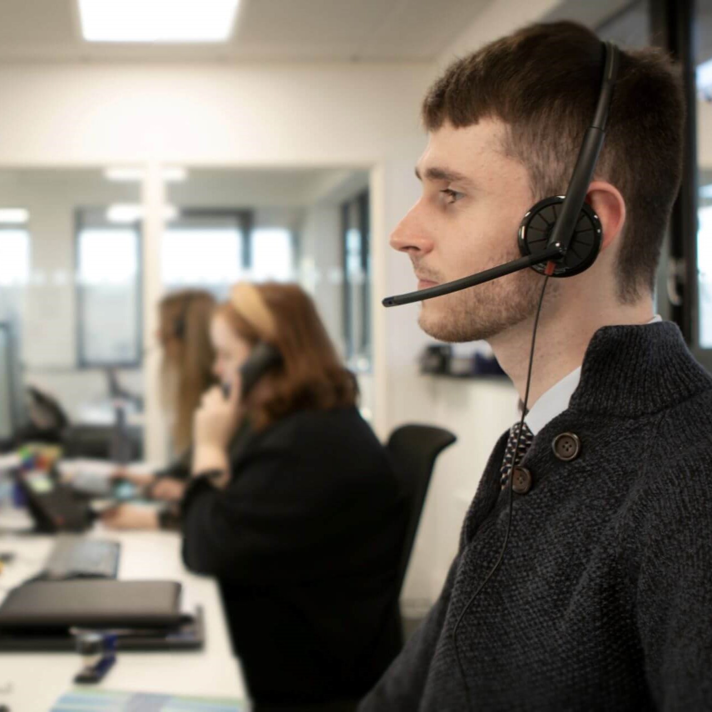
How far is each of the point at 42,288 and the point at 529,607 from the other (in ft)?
4.40

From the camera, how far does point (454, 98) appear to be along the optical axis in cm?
70

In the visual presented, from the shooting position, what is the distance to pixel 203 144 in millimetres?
2539

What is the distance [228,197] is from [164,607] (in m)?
2.09

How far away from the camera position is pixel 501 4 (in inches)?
71.6

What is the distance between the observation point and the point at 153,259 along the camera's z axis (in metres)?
2.91

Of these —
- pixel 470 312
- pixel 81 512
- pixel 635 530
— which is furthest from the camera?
pixel 81 512

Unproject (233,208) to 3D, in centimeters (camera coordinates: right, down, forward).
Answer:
(-44, -53, 291)

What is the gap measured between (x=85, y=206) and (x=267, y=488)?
0.73m

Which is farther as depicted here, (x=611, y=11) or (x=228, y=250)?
(x=228, y=250)

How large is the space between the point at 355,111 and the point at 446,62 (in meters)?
1.39

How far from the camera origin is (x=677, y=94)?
0.69 m

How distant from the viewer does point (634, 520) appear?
524 mm

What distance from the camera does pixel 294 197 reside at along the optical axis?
9.46ft

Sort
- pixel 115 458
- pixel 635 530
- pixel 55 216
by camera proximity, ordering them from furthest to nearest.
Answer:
pixel 115 458
pixel 55 216
pixel 635 530

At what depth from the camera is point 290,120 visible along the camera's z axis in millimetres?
2199

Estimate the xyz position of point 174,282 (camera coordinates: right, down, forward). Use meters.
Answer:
(-0.65, -0.27, 2.92)

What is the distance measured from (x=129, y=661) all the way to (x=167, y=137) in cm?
202

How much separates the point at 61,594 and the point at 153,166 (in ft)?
6.66

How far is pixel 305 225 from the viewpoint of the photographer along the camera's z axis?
2881 millimetres

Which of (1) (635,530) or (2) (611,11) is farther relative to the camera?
(2) (611,11)

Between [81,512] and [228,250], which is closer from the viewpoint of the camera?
[81,512]

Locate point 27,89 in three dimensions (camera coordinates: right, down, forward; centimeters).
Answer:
(-41, -33, 100)
